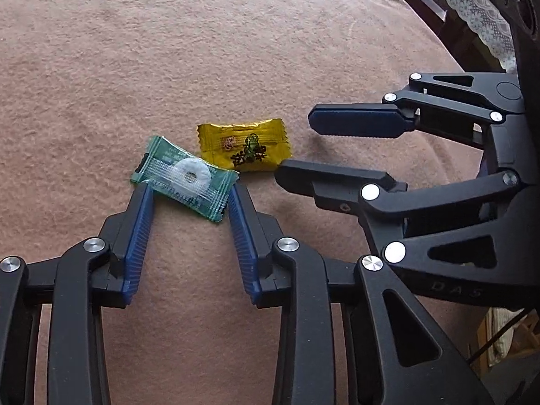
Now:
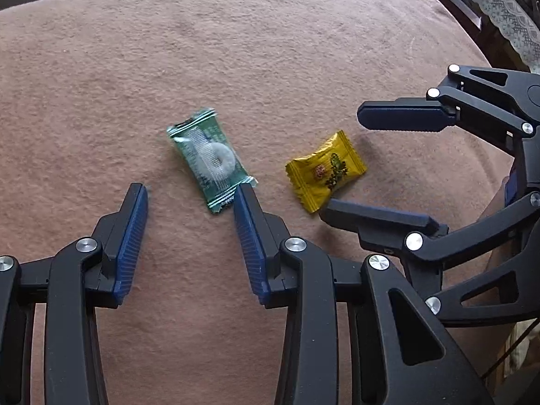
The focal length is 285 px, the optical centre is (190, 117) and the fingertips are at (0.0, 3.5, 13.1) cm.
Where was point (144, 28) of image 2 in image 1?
[72, 16]
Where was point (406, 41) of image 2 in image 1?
[346, 23]
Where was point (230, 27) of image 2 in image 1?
[152, 12]
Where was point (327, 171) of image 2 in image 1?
[237, 146]
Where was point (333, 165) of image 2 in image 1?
[247, 144]
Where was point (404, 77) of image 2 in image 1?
[337, 56]
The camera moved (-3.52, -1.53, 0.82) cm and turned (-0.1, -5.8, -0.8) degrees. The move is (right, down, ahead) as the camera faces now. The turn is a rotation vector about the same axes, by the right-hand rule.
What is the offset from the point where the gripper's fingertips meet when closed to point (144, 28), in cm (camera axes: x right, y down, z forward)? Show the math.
Same point in image 1: (72, 16)
Lens distortion: too large to triangulate
Depth by eye ≈ 19.0 cm
Right of the camera ≈ -3.2 cm
Down from the camera ≈ -6.2 cm
From the fingertips = (right, down, depth) − fingertips = (-3.2, -6.2, 19.0) − (0.0, 3.5, 13.1) = (-3.2, -9.7, 5.9) cm
Between the fingers? no
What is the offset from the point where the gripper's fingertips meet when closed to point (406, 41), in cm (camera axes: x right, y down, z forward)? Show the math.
Same point in image 1: (346, 23)
Lens distortion: too large to triangulate
Depth by eye ≈ 21.2 cm
Right of the camera ≈ 21.2 cm
Down from the camera ≈ -7.5 cm
From the fingertips = (right, down, depth) − fingertips = (21.2, -7.5, 21.2) − (0.0, 3.5, 13.1) = (21.2, -11.0, 8.1) cm
Between the fingers? no
